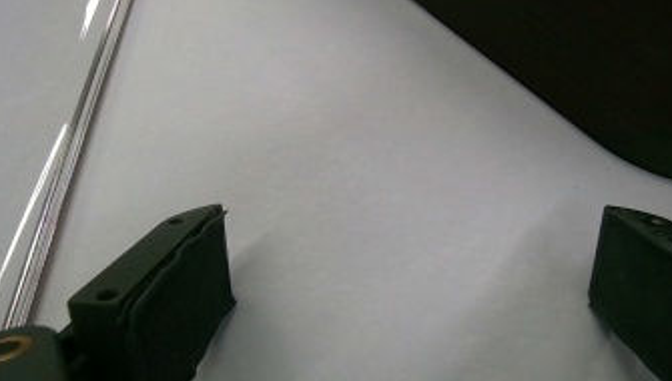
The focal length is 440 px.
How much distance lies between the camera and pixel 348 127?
125mm

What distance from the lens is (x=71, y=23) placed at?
0.155m

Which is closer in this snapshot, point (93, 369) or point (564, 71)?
point (93, 369)

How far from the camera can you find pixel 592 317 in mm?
93

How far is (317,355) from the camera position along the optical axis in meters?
0.095

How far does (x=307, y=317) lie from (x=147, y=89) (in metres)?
0.087

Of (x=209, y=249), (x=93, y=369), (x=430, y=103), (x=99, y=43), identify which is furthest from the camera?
(x=99, y=43)

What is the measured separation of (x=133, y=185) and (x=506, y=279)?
99 millimetres

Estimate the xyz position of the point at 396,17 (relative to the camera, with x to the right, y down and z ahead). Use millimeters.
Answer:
(20, -58, 146)

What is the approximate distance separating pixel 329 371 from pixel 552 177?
7.5cm

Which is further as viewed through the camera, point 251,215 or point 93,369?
point 251,215

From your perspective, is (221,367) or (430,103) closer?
(221,367)

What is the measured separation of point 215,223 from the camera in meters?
0.085

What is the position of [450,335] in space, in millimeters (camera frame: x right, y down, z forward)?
(26, 33, 94)

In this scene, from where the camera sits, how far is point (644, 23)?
85 mm

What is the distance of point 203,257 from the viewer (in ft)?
0.262

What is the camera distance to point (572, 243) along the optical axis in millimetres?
102

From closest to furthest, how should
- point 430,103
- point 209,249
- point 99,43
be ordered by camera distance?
point 209,249
point 430,103
point 99,43

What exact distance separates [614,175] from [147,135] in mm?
129

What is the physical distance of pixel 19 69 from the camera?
0.475ft

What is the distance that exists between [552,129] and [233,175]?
3.52 inches

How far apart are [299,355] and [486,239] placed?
0.171 feet

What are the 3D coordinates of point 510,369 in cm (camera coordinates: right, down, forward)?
(3.8, 3.9, 9.0)
